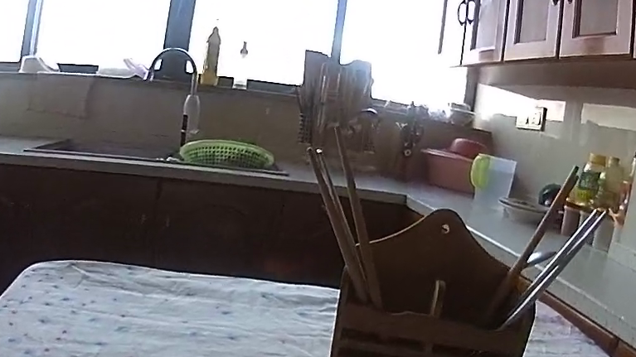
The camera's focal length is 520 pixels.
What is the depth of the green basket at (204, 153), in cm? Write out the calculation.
True span ≈ 31.7 cm
Edge pixels: (179, 150), (273, 156)
Apparent span = √((273 − 179)² + (156 − 150)²) = 94 px
Depth = focal length × true span / apparent span = 520 × 31.7 / 94 = 175.4 cm
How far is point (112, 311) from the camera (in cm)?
60.4
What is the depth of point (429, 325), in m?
0.383
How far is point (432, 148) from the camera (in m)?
2.163
